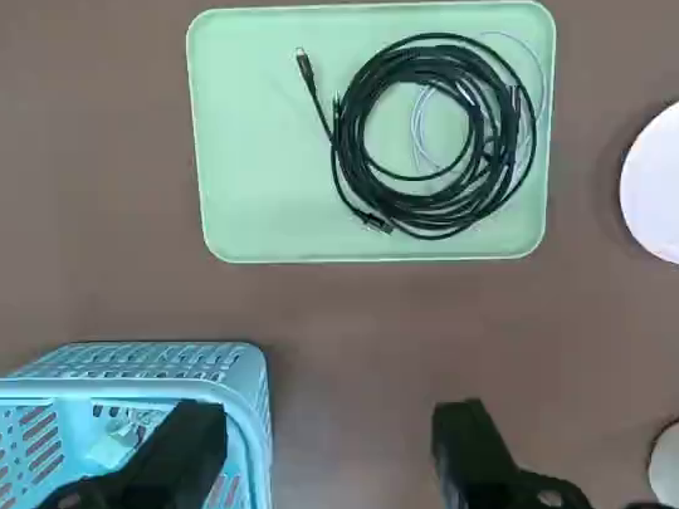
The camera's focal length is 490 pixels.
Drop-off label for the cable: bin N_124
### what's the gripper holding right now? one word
Nothing

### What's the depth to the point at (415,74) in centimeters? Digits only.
49.5

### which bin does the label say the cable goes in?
Bin N_124

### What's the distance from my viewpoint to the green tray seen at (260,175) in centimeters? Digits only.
53.9

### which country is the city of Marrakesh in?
Marrakesh is in Morocco.

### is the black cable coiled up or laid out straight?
The black cable is coiled up in loops.

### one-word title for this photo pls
Workspace

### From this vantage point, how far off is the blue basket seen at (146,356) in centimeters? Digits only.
53.4

